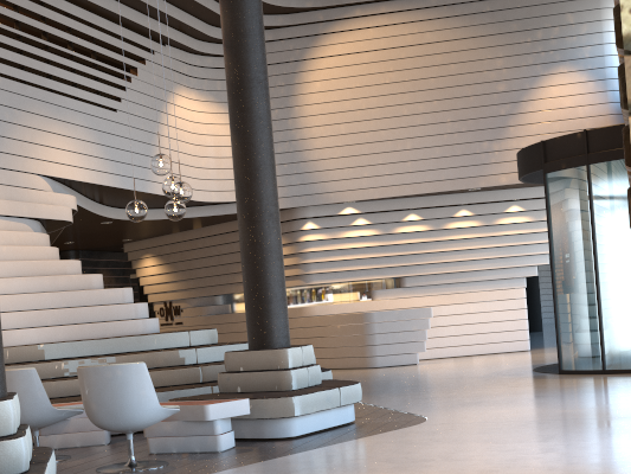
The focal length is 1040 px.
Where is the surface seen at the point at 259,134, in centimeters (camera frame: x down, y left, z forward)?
(-88, 49, 919)

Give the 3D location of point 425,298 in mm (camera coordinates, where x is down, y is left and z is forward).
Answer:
(1057, -1868, 18202)

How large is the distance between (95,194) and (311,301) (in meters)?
5.09

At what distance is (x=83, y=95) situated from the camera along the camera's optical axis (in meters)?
13.4

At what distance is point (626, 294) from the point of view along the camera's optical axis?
12.1 metres

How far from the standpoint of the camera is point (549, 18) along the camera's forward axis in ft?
55.8

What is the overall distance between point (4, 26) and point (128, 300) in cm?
347

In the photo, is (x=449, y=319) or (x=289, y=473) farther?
(x=449, y=319)

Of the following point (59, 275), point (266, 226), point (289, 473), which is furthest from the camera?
point (59, 275)

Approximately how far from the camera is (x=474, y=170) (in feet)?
55.6

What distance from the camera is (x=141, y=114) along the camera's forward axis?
1493 centimetres

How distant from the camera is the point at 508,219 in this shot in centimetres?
1795

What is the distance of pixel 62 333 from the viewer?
10.5 meters

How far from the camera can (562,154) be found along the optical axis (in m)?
12.7

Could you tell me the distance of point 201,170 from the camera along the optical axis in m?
16.7

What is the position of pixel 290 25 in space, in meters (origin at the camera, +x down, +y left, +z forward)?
(-3.37, 0.42, 17.22)

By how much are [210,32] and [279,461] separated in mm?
10730

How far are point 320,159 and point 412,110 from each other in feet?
5.32

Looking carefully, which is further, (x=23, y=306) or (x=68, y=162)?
(x=68, y=162)

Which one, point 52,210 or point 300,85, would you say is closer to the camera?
point 52,210

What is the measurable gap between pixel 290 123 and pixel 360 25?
1.87 m

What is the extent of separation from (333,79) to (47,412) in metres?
10.4

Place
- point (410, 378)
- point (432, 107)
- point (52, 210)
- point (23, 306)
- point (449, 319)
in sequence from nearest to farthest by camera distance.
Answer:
point (23, 306) → point (52, 210) → point (410, 378) → point (432, 107) → point (449, 319)
